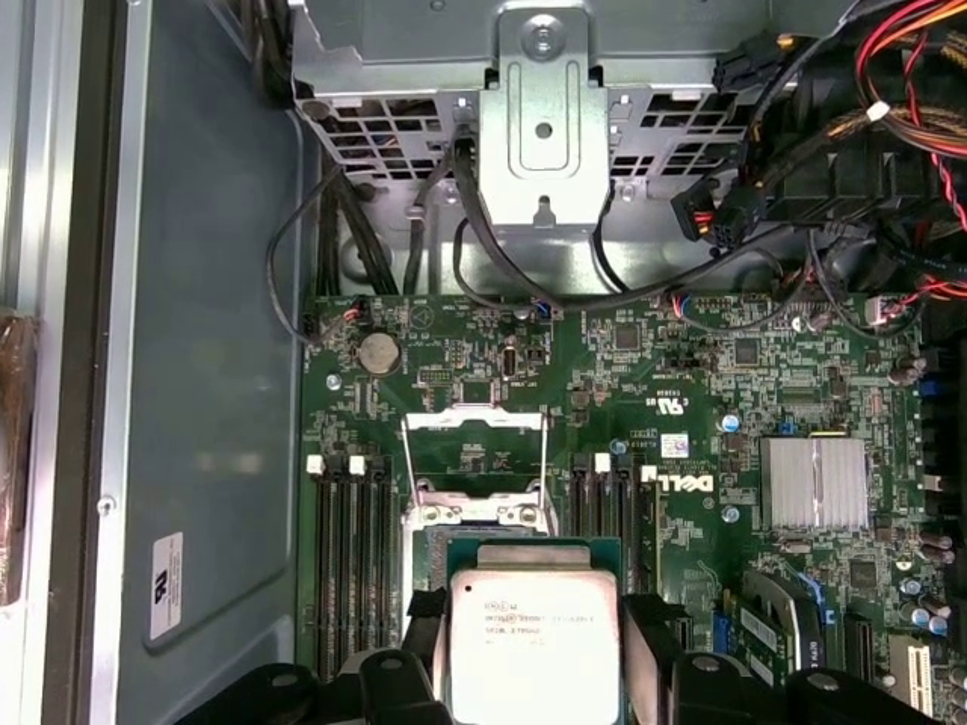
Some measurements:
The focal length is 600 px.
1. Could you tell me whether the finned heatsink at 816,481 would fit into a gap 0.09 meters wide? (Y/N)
Y.
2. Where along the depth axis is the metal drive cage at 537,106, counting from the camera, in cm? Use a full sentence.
The metal drive cage at 537,106 appears at a camera distance of 22.2 centimeters.
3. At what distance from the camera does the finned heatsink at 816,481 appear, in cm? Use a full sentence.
The finned heatsink at 816,481 sits 27.6 centimeters from the camera.
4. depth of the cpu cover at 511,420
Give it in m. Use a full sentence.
From the lens, the cpu cover at 511,420 is about 0.295 meters away.
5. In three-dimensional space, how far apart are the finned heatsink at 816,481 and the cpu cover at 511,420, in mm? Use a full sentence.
As the crow flies, the finned heatsink at 816,481 to the cpu cover at 511,420 is 145 millimeters.
